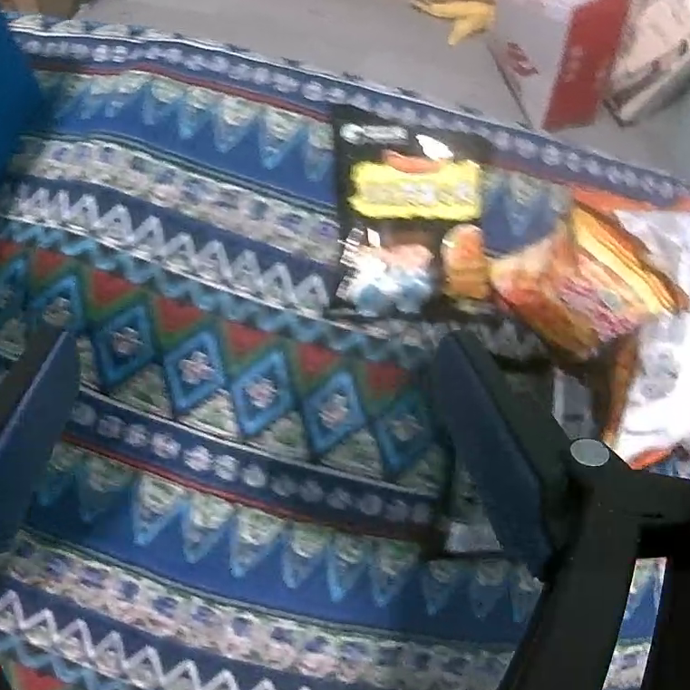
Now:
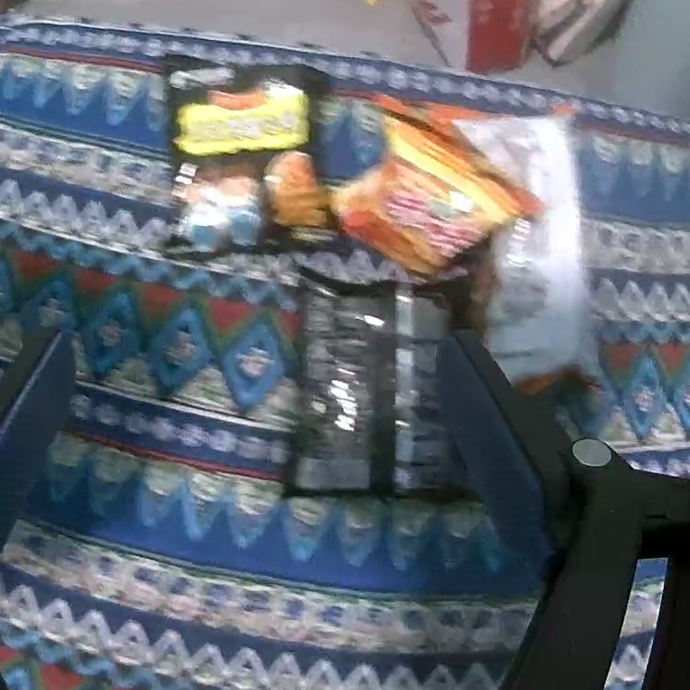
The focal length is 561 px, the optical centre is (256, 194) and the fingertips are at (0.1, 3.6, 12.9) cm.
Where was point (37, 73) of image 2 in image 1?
[181, 100]
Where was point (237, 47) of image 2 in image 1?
[401, 103]
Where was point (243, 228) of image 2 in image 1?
[411, 296]
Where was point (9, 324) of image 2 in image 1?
[148, 376]
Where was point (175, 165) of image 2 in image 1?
[343, 224]
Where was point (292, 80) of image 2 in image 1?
[467, 149]
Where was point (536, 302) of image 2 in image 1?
[669, 385]
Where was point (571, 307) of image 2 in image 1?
out of view
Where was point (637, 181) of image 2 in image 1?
out of view
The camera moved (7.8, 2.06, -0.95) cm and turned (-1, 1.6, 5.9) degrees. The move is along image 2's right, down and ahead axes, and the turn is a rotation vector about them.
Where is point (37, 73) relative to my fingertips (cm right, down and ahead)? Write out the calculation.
Match in image 1: (181, 100)
Lens distortion: too large to triangulate
Depth ≈ 32.4 cm
Right of the camera ≈ -13.6 cm
Down from the camera ≈ -7.5 cm
Offset = (right, down, depth) - fingertips = (-13.6, -7.5, 32.4) - (0.1, 3.6, 12.9) = (-13.7, -11.1, 19.5) cm
Between the fingers? no
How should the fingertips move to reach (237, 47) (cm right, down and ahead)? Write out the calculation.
Match in image 1: (401, 103)
Lens distortion: small
With the camera's turn undone = (401, 103) rotated by (1, -1.6, -5.9) degrees = (374, 80)
Parallax in x = 374 - 237 = 137 px
Pixels from centre = 374 - 256 = 118 px
Depth = (focal length * move right - pixels from centre * move ahead) / parallax = (561 * 7.8 - 118 * (-0.95)) / 137 = (4375.8 - (-112.1)) / 137 = 4487.9 / 137 = 32.8 cm
Right of the camera ≈ -1.2 cm
Down from the camera ≈ -8.8 cm
Offset = (right, down, depth) - fingertips = (-1.2, -8.8, 32.8) - (0.1, 3.6, 12.9) = (-1.3, -12.4, 19.9) cm
Between the fingers? no
